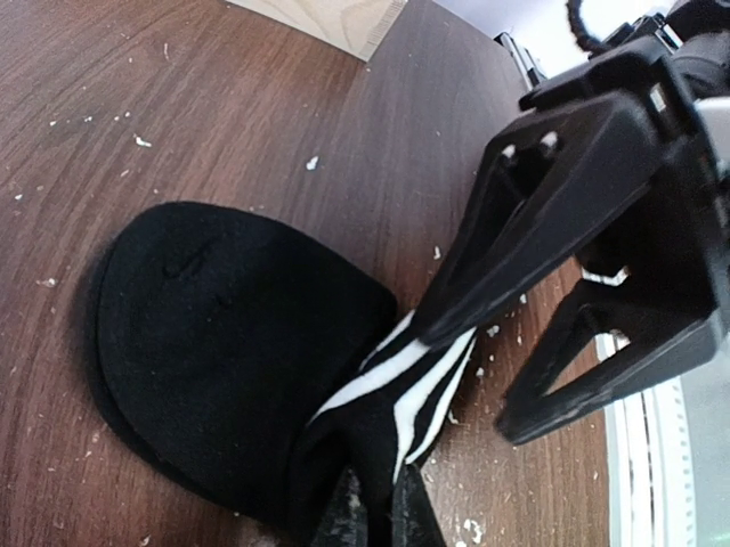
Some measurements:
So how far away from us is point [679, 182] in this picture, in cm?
7.4

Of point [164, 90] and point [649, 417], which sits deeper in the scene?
point [649, 417]

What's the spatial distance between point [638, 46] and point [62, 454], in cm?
18.4

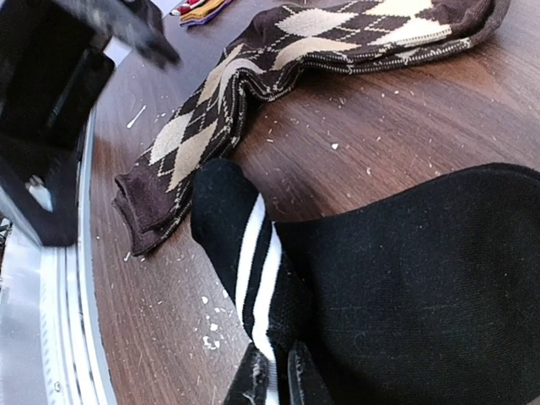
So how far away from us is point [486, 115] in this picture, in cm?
9.3

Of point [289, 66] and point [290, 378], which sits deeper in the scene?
point [289, 66]

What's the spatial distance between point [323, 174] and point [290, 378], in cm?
8.4

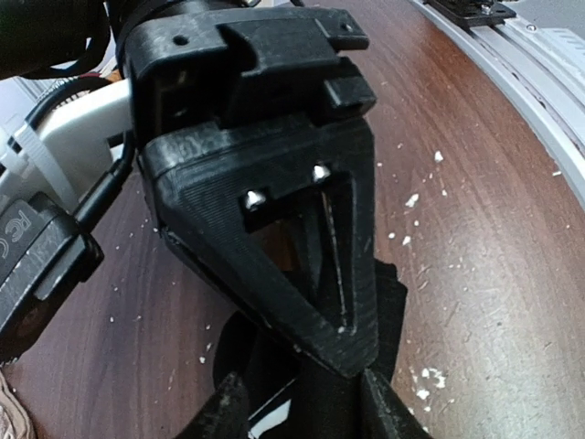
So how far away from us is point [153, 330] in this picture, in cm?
15.0

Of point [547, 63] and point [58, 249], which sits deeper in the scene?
point [547, 63]

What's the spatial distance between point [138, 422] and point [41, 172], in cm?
13.1

